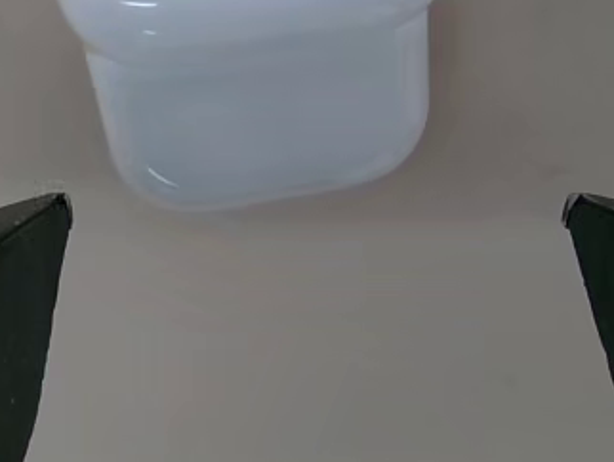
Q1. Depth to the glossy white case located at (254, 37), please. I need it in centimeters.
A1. 9.2 cm

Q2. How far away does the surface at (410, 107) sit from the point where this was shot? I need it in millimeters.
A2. 110 mm

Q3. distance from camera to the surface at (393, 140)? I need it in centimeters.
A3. 11.1 cm

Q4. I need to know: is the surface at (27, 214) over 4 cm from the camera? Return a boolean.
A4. true

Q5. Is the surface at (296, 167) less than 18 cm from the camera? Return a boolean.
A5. true

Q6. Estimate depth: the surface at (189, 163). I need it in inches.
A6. 4.2 in

